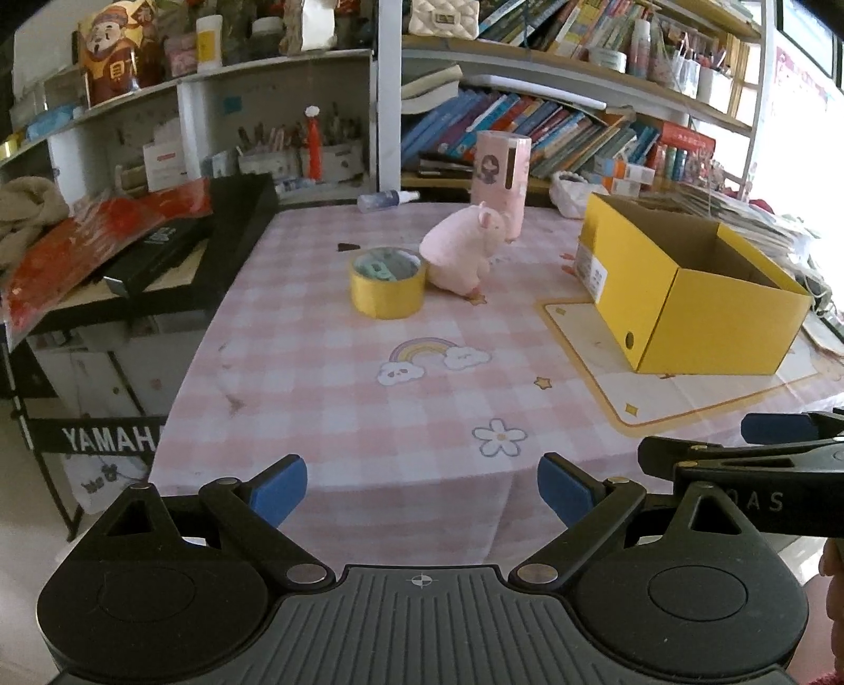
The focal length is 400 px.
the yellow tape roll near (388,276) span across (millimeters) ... 77
